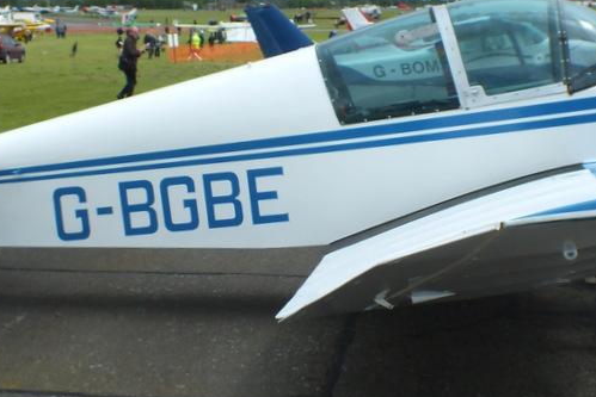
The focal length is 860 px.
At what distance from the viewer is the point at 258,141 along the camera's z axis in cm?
516

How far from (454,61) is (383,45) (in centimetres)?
44

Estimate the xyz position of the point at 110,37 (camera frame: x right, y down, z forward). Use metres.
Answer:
(-14.53, -12.50, 66.22)

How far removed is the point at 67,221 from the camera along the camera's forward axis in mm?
5522

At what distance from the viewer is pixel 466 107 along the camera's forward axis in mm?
4940

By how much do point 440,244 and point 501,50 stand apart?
6.04ft

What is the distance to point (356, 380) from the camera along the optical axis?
4.74m

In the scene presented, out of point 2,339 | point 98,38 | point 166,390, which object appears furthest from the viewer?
point 98,38

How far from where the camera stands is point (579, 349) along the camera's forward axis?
16.5ft

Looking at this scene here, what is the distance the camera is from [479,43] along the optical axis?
4.96 metres

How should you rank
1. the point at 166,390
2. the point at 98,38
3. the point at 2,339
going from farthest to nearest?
the point at 98,38
the point at 2,339
the point at 166,390

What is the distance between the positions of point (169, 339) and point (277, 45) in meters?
9.68

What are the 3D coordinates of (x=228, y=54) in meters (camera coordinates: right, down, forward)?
(-3.24, -6.77, 39.98)

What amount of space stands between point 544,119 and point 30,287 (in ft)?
13.0

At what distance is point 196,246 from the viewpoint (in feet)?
17.5

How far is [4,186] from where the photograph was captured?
5.63m

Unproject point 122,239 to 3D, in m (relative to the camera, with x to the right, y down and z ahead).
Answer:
(-1.09, 0.25, 5.42)

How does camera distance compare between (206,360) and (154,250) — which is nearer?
(206,360)

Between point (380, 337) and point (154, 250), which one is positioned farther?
point (154, 250)

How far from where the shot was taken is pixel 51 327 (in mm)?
5694

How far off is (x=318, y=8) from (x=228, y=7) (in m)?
2.62

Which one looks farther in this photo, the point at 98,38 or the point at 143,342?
the point at 98,38

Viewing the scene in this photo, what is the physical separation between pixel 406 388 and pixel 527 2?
2.36 metres
